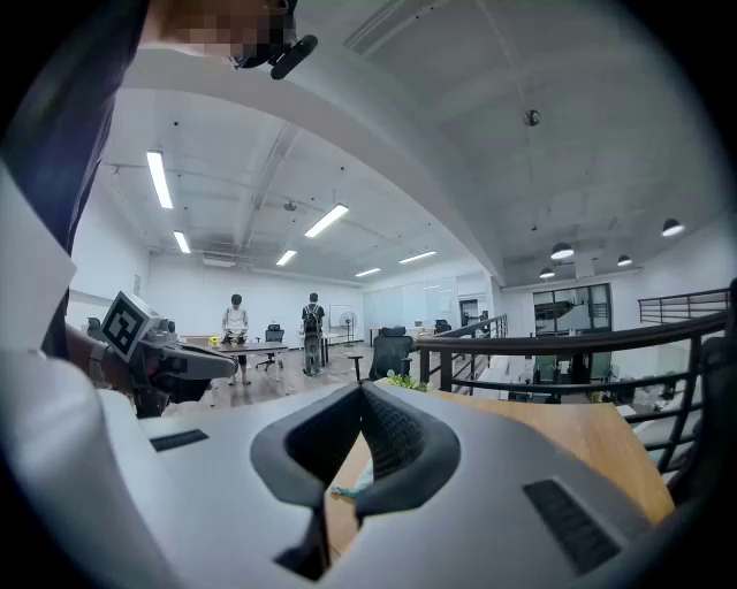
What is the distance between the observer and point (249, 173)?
2064 millimetres

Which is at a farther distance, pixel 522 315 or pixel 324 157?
pixel 522 315

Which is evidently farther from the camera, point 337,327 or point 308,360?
point 337,327

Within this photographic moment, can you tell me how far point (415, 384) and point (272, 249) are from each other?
18.045 feet

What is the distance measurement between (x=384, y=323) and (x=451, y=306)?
2165mm

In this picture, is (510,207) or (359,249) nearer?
(510,207)

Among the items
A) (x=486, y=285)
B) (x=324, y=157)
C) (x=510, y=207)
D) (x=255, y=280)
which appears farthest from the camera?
(x=255, y=280)

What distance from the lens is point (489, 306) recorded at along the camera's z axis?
410.7 cm

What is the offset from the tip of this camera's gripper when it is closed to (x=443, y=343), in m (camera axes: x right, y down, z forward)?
(0.448, 0.208, 0.800)

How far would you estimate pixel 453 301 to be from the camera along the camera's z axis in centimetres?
483.0

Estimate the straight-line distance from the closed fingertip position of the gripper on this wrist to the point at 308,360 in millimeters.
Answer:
3690

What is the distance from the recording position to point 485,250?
2535mm

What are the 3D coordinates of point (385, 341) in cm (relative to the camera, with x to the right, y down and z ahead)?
(25.6, 56.3, 215.3)

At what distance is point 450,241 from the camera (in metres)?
4.934

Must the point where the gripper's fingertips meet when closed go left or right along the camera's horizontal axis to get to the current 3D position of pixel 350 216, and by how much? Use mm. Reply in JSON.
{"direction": "left", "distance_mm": 326}

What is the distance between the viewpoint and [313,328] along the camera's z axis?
10.847 feet

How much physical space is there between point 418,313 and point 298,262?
4.293 meters

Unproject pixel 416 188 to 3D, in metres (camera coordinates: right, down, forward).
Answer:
(0.416, -0.883, 1.245)

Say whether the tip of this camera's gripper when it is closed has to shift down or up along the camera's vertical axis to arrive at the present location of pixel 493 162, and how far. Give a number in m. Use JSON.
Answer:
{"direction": "up", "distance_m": 2.134}

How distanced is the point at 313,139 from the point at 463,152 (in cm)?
207.4

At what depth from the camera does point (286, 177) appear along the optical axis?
2.460 m

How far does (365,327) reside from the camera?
228.68 inches

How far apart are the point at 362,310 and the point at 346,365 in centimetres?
249.9

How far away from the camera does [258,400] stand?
2040mm

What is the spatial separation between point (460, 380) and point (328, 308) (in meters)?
5.164

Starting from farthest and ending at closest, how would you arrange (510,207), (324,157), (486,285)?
(486,285) > (510,207) > (324,157)

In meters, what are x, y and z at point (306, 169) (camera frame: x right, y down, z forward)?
(-0.942, -2.069, 2.377)
